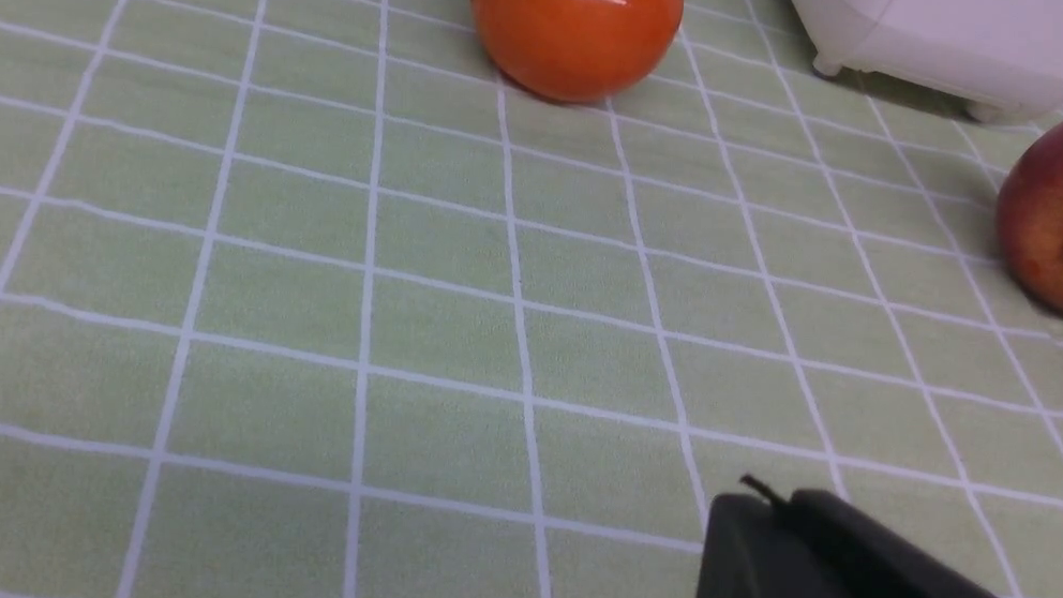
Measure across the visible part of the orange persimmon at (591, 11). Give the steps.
Actual size ≈ 7.7 cm
Edge pixels: (473, 11), (683, 11)
Apparent size = 683 − 473 = 210 px
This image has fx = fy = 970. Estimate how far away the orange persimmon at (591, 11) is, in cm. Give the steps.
Distance from the camera = focal length × actual size / apparent size = 970 × 7.7 / 210 = 35.6 cm
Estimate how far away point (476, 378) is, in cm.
26.8
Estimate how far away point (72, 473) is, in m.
0.215
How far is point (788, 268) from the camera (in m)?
0.343
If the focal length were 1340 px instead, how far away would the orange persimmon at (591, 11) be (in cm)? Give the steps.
Distance from the camera = focal length × actual size / apparent size = 1340 × 7.7 / 210 = 49.1 cm
